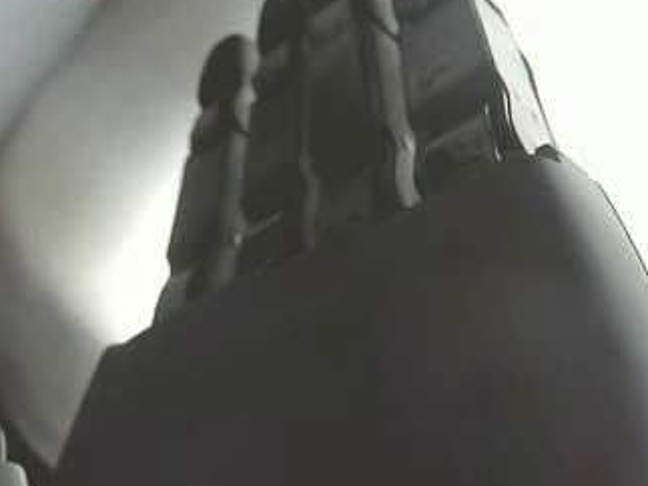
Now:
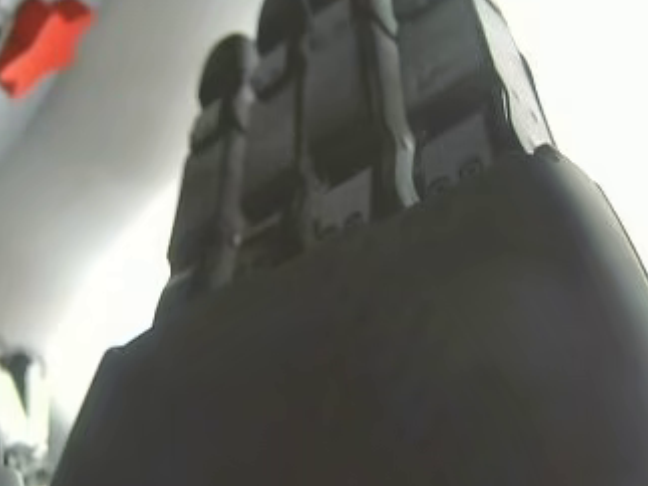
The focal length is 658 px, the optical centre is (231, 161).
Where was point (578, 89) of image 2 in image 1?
out of view
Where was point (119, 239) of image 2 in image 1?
[170, 155]
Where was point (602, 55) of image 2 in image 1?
out of view
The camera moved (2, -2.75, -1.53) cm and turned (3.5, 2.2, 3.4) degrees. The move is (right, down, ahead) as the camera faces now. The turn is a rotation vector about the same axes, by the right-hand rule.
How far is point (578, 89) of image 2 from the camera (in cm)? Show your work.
In image 1: out of view, so can't triangulate
Estimated depth ≈ 33.7 cm
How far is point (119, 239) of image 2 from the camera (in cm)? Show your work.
In image 1: (170, 155)
Lens distortion: small
Without the rotation = (170, 155) rotated by (-3.5, -2.2, -3.4) degrees = (145, 200)
Disparity in y = 200 − 239 = -39 px
Pixels from centre = 200 − 161 = 39 px
Depth = (focal length × move down − pixels from centre × move ahead) / disparity = (658 × (-2.75) − 39 × (-1.53)) / (-39) = (-1809.5 − (-59.67)) / (-39) = -1749.83 / (-39) = 44.9 cm
